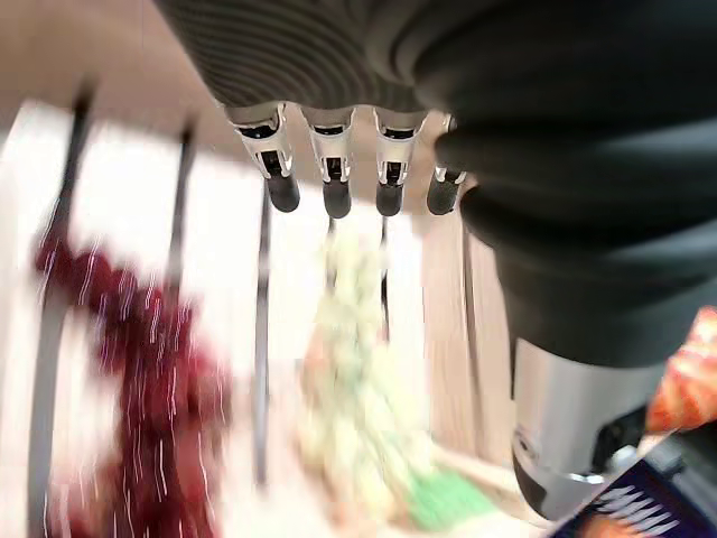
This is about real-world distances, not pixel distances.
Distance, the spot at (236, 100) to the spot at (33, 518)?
12.8 in.
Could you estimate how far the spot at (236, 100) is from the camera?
3.4 in.
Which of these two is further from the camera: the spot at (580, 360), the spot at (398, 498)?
The spot at (398, 498).
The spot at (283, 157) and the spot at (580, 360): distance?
4.5 in.
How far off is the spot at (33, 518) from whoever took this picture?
9.5 in.
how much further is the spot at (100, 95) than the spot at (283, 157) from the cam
6.4 in.
